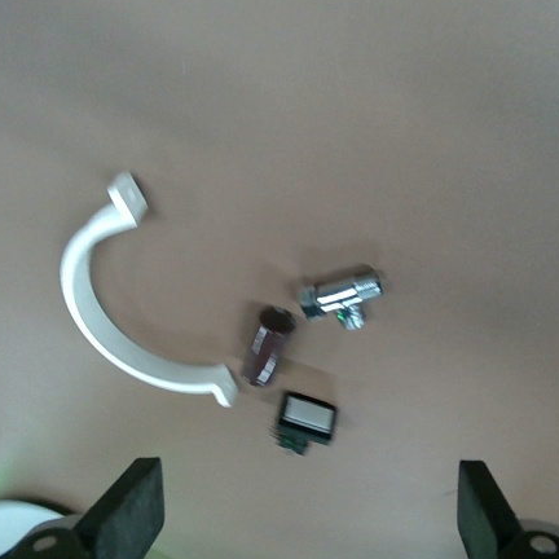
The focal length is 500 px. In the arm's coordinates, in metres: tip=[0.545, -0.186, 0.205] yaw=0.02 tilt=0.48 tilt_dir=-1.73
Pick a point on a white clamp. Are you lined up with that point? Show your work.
White clamp: pixel (88, 308)
Spot straight below the gripper: (352, 224)
Offset right in the image: about -0.206 m
Offset up in the image: about -0.070 m
Image right, in the arm's axes = (cos(yaw), sin(yaw)) = (cos(0.02), sin(0.02)) = (1.000, 0.020)
Image up, in the arm's axes = (-sin(yaw), cos(yaw)) = (-0.020, 1.000)
Move = offset right * image right + offset up * image up = -0.206 * (1.000, 0.020) + (-0.070) * (-0.020, 1.000) = (-0.205, -0.074) m
Goal = tip + move = (0.545, -0.186) + (-0.205, -0.074) = (0.340, -0.260) m
Distance to move = sqrt((-0.205)^2 + (-0.074)^2) = 0.218 m
Lined up (within 0.02 m)? 0.218 >= 0.02, so no
